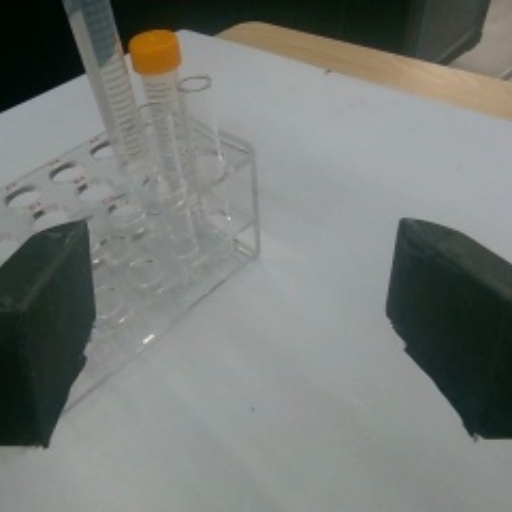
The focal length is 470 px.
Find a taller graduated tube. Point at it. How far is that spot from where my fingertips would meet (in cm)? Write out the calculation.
Where the fingertips would meet: at (245, 282), depth ≈ 11.2 cm
Taller graduated tube: at (97, 26), depth ≈ 17.5 cm
Ahead = object depth - fingertip depth = 17.5 - 11.2 = 6.3 cm
Right of the fingertips ≈ -5.1 cm
Down from the fingertips ≈ -9.3 cm
Distance = √(ahead² + right² + down²) = √(6.3² + (-5.1)² + (-9.3)²) = 12.3 cm
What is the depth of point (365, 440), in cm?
18.7
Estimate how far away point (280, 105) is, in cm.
38.1
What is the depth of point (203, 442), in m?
0.19
